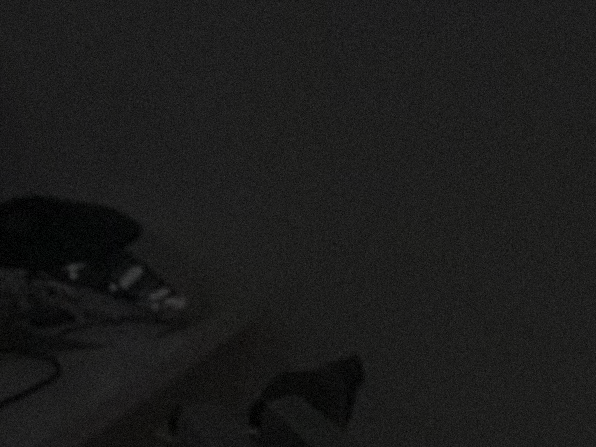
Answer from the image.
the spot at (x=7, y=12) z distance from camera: 86 cm
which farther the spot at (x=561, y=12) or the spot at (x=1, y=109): the spot at (x=1, y=109)
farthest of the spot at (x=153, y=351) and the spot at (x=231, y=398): the spot at (x=231, y=398)
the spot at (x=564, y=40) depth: 68 cm
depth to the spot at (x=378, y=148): 75 cm
